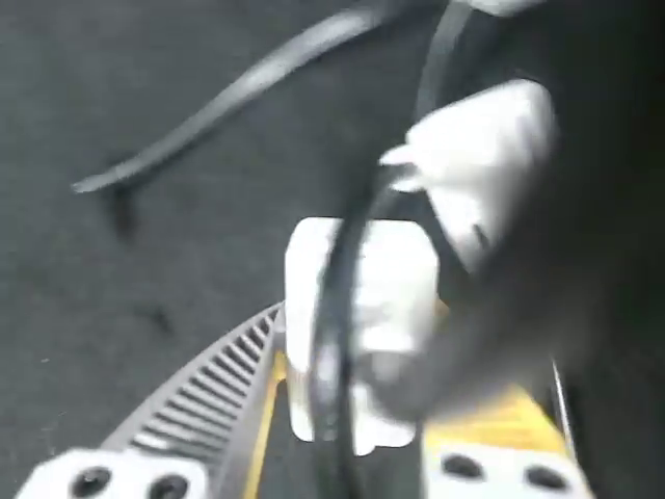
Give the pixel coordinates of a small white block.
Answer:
[401, 291]

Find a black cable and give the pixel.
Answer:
(329, 353)

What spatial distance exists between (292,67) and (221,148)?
0.118 feet

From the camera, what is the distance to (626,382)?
14.9 centimetres

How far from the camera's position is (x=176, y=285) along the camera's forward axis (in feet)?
0.571

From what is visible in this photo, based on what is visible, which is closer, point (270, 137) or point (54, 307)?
point (270, 137)

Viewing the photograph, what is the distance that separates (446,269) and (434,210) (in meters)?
0.020

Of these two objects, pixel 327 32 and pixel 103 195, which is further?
pixel 103 195

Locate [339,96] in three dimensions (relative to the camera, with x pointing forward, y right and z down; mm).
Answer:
(152, 6, -47)

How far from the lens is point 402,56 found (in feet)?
0.481

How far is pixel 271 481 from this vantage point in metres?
0.179

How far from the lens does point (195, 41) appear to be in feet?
0.518

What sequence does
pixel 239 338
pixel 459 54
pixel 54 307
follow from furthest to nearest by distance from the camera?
pixel 54 307 → pixel 459 54 → pixel 239 338

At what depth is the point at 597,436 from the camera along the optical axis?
0.504 feet

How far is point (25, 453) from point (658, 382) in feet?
0.789

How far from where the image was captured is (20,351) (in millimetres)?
192

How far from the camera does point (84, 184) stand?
17.5 centimetres

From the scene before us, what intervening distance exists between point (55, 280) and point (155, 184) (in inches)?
2.27

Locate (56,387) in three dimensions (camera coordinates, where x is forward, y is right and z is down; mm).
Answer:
(191, -107, 58)
